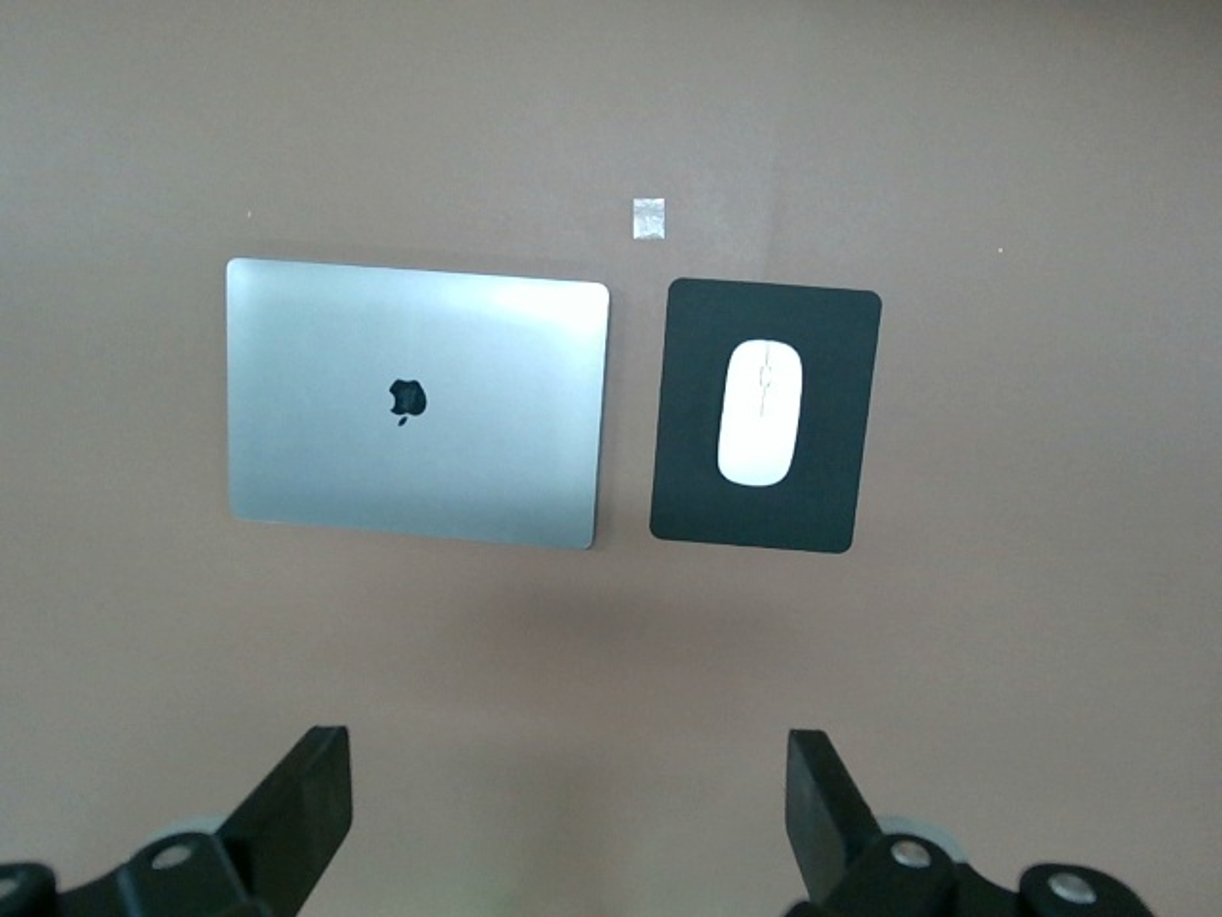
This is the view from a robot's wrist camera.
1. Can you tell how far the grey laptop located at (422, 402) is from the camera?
0.587 metres
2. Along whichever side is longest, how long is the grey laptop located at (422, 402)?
0.301 metres
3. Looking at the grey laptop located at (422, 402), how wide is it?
0.210 metres
